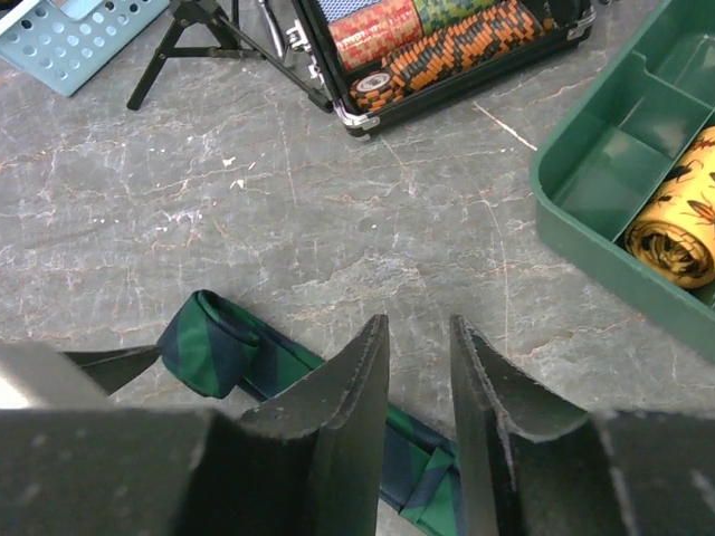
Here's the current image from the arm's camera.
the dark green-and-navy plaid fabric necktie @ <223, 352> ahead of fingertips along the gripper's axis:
7.5 cm
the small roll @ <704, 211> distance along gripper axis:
10.5 cm
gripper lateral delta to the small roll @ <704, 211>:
15.1 cm to the right
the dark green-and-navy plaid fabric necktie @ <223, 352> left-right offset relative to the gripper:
12.9 cm to the left
